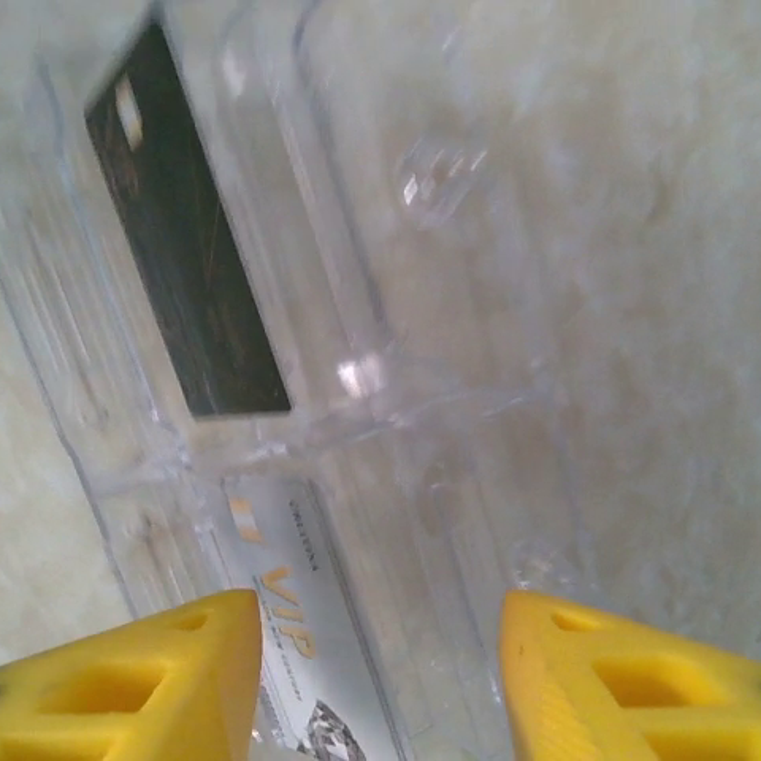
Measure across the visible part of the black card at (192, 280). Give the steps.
Physical size ≈ 8.0 cm
Opposite edges: (120, 64), (238, 414)
Size in the image = sqrt((238 - 120)^2 + (414 - 64)^2) = 369 px
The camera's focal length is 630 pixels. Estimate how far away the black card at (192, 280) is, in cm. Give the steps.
Depth = focal length * physical size / size in the image = 630 * 8.0 / 369 = 13.7 cm
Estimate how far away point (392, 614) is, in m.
0.229
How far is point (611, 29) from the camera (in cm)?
25.6
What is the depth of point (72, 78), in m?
0.181
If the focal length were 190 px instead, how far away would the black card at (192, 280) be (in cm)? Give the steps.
Depth = focal length * physical size / size in the image = 190 * 8.0 / 369 = 4.1 cm
